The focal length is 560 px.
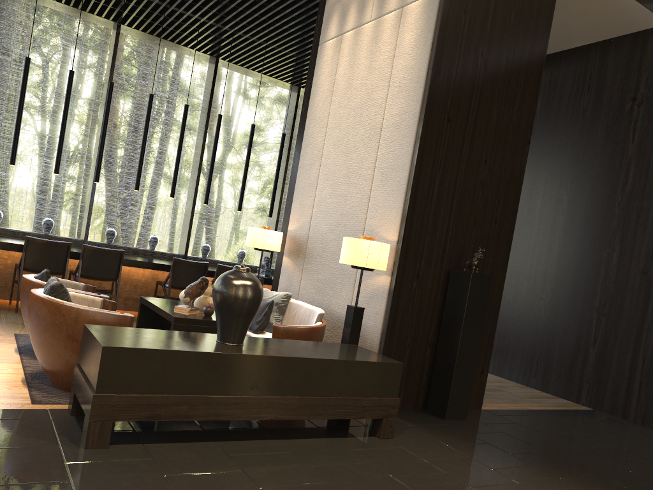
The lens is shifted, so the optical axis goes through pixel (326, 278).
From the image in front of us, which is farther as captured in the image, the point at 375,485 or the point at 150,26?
the point at 150,26

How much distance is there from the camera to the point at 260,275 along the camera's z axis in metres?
8.16

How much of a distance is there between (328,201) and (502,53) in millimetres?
2018

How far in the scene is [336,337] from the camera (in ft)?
16.8

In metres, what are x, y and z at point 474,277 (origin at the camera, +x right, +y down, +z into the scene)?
(1.19, -0.01, 4.52)

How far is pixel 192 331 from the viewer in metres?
4.22

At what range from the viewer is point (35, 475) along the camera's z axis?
7.93ft

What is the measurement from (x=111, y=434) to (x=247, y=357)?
0.82 metres

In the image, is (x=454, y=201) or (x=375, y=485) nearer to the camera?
(x=375, y=485)

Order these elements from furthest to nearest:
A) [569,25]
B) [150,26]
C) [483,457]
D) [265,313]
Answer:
1. [150,26]
2. [569,25]
3. [265,313]
4. [483,457]

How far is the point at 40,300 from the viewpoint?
3538mm

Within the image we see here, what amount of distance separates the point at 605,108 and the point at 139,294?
6.17 metres

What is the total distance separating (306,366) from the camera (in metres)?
3.41

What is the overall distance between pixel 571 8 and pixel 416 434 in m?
4.87

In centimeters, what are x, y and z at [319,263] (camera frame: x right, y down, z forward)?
(-7, -14, 552)

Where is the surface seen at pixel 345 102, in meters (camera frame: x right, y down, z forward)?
(0.18, -1.71, 5.49)

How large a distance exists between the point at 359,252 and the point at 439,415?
4.95 feet

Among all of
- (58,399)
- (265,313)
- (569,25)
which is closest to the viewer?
(58,399)

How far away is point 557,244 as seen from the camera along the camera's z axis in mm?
6777

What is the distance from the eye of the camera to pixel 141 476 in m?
2.58

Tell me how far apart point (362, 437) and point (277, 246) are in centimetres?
271

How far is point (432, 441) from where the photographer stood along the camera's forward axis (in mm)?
3896

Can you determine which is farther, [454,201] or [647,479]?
[454,201]
